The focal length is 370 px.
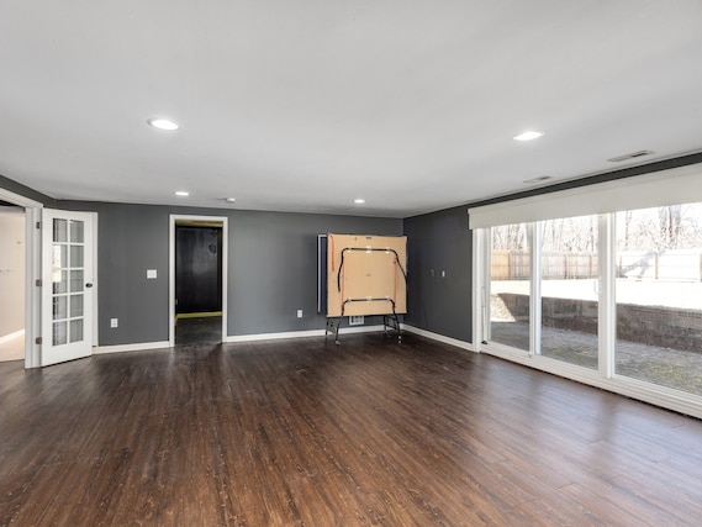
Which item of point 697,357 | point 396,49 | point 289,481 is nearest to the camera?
point 396,49

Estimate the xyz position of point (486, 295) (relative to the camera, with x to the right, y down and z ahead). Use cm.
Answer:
(196, 46, 545)

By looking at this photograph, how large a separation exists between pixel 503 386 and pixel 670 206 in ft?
7.48

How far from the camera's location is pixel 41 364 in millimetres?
4583

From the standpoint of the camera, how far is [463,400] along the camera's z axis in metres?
3.60

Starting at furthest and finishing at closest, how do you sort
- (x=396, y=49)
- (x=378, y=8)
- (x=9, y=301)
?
1. (x=9, y=301)
2. (x=396, y=49)
3. (x=378, y=8)

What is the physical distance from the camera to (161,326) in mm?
5664

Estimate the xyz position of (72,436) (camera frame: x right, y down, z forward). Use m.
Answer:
(-2.10, 1.30, 2.78)

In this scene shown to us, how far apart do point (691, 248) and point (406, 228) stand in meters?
4.45

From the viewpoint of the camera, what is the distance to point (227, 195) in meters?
4.93

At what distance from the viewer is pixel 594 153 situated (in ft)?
10.2

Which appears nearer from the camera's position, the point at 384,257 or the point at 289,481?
the point at 289,481

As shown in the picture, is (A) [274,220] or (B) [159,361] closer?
(B) [159,361]

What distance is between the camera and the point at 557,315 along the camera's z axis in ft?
14.9

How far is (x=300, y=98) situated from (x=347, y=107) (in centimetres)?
28

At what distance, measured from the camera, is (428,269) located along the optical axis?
6615 millimetres

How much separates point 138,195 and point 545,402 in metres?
5.32

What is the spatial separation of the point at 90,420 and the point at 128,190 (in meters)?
2.74

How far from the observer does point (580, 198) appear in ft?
13.1

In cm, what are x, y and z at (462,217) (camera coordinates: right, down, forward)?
(171, -70, 579)

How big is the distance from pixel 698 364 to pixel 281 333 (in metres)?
5.24

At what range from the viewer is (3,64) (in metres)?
1.63

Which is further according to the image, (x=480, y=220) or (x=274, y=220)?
(x=274, y=220)
